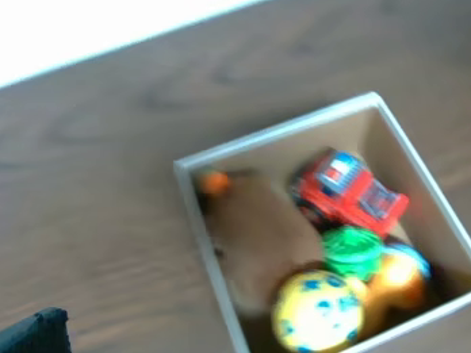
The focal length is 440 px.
How far must the end effector move forward until its tips are level with the brown plush?
=> About 22.0 cm.
How much reach is still needed along the approach axis to get level with the red toy truck?
=> About 26.9 cm.
How far to the side of the end effector does the red toy truck lie?
=> Right by 5.7 cm.
How far must you still advance to be level with the ball at x=317, y=318?
=> About 15.8 cm.
Does the end effector have to travel left to line up with the ball at x=317, y=318? Return a boolean.
=> False
